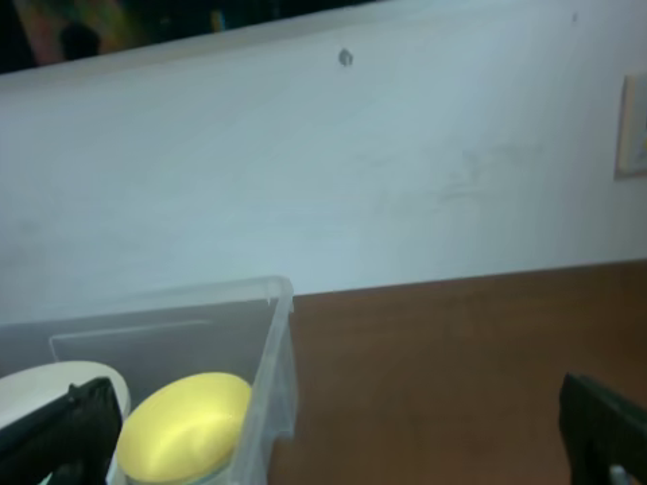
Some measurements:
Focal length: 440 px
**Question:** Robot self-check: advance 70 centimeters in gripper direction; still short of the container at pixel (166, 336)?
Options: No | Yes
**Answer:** No

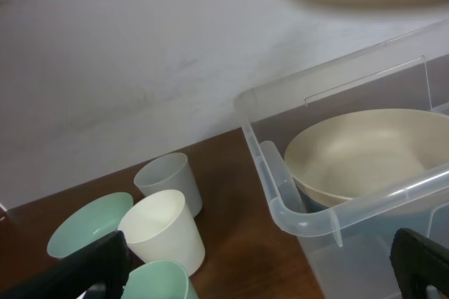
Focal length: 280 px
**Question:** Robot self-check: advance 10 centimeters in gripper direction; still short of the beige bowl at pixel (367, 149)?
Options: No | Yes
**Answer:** Yes

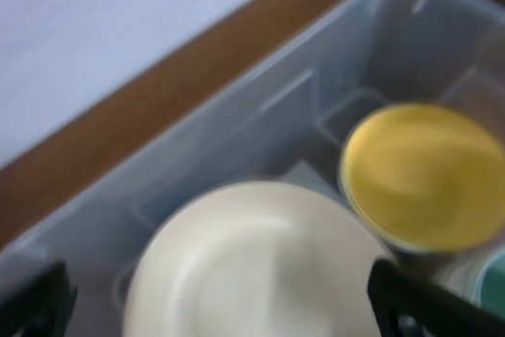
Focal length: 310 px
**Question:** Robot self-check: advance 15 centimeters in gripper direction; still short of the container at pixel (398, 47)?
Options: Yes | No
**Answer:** Yes

